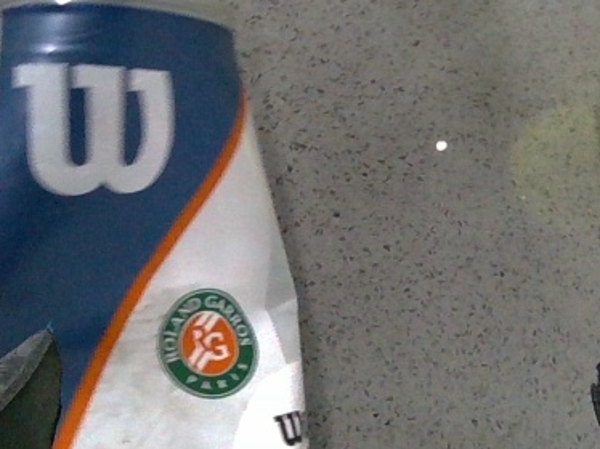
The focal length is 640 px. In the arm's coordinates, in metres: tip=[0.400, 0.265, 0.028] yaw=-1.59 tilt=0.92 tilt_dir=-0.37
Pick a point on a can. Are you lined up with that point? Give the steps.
Can: at (114, 299)
Spot straight below the gripper: (178, 377)
Gap right in the picture ≈ -0.018 m
Gap up in the picture ≈ 0.018 m
Picture right, in the arm's axes = (cos(yaw), sin(yaw)) = (cos(-1.59), sin(-1.59)) = (-0.019, -1.000)
Picture up, in the arm's axes = (-sin(yaw), cos(yaw)) = (1.000, -0.019)
Move = gap right · picture right + gap up · picture up = -0.018 · (-0.019, -1.000) + 0.018 · (1.000, -0.019) = (0.018, 0.018) m
Target = tip + move = (0.400, 0.265) + (0.018, 0.018) = (0.418, 0.283) m
Distance to move = √(0.018² + 0.018²) = 0.025 m
Lined up (within 0.02 m)? 0.025 ≥ 0.02, so no
